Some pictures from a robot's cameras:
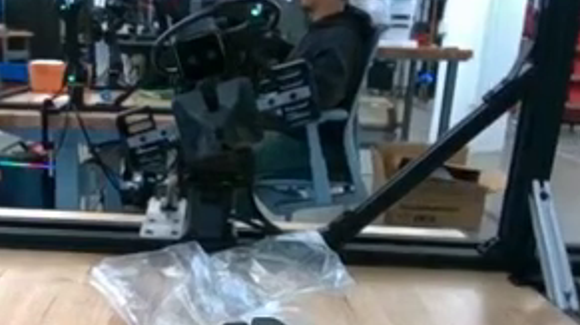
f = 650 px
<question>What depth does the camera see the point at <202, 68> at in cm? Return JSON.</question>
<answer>{"result_cm": 60.5}</answer>
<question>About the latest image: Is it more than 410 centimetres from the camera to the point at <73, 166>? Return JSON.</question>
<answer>{"result": false}</answer>
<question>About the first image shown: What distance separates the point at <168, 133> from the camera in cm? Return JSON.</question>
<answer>{"result_cm": 60.9}</answer>
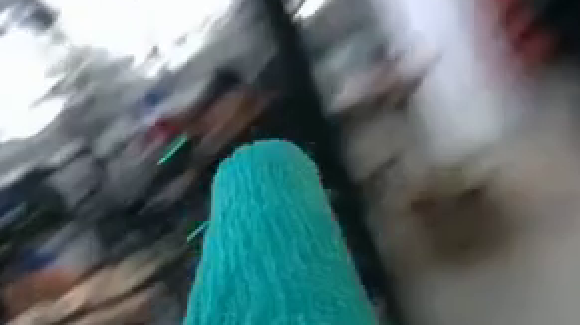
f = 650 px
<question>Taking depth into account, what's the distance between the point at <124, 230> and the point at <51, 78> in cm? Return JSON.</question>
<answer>{"result_cm": 137.1}</answer>
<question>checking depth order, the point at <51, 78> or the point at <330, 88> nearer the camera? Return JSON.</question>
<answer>{"result": "point at <330, 88>"}</answer>
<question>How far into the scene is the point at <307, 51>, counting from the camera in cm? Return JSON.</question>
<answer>{"result_cm": 55.1}</answer>
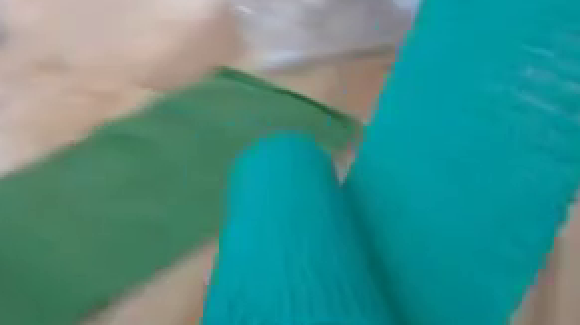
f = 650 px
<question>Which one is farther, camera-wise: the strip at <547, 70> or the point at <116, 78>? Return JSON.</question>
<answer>{"result": "point at <116, 78>"}</answer>
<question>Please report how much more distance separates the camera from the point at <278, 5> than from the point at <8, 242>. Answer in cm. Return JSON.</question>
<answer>{"result_cm": 17.8}</answer>
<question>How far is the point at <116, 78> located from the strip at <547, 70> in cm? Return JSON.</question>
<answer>{"result_cm": 30.6}</answer>
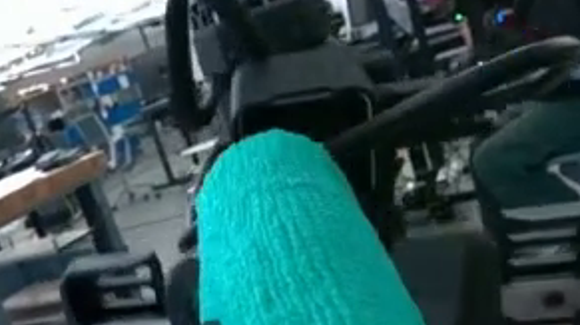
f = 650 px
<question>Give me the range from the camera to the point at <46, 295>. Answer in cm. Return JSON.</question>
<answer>{"result_cm": 190.0}</answer>
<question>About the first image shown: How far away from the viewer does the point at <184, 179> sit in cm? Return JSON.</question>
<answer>{"result_cm": 75.0}</answer>
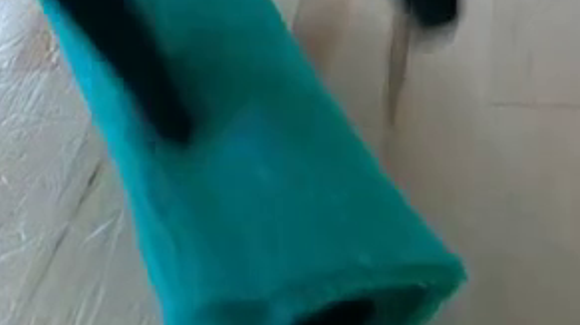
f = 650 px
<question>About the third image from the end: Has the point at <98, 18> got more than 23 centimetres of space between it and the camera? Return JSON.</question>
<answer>{"result": true}</answer>
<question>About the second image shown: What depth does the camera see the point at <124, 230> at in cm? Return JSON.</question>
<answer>{"result_cm": 286.7}</answer>
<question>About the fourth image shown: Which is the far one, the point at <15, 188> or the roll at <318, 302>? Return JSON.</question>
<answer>{"result": "point at <15, 188>"}</answer>
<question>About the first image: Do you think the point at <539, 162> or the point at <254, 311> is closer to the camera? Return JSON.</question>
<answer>{"result": "point at <254, 311>"}</answer>
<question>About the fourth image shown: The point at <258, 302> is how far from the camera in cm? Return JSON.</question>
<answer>{"result_cm": 9.8}</answer>
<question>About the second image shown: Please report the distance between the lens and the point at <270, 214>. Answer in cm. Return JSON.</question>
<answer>{"result_cm": 12.1}</answer>
